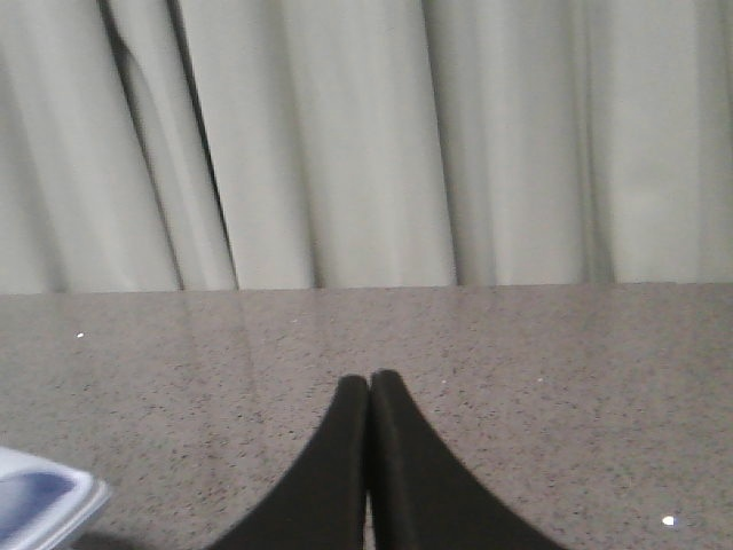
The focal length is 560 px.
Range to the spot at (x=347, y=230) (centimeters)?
It's 65.3 centimeters away.
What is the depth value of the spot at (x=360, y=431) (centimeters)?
Roughly 8.9 centimeters from the viewpoint.
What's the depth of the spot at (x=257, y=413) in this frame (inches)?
Its depth is about 16.6 inches.
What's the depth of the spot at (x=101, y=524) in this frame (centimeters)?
It's 32.7 centimeters away.
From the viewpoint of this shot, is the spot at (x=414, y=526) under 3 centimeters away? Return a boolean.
false
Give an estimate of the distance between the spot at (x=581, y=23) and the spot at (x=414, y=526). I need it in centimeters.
Straight line: 56.9 centimeters.
